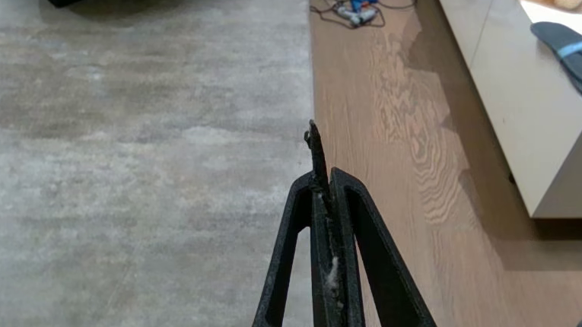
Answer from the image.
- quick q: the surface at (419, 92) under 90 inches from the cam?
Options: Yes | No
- Yes
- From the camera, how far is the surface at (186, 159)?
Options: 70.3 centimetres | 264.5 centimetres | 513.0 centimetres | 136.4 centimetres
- 136.4 centimetres
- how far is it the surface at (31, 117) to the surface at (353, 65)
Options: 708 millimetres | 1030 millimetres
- 1030 millimetres
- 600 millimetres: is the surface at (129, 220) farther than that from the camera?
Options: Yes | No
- Yes
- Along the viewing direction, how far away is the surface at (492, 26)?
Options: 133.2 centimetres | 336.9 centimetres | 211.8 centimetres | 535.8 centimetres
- 133.2 centimetres
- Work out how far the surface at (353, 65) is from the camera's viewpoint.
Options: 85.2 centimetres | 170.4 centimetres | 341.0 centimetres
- 170.4 centimetres
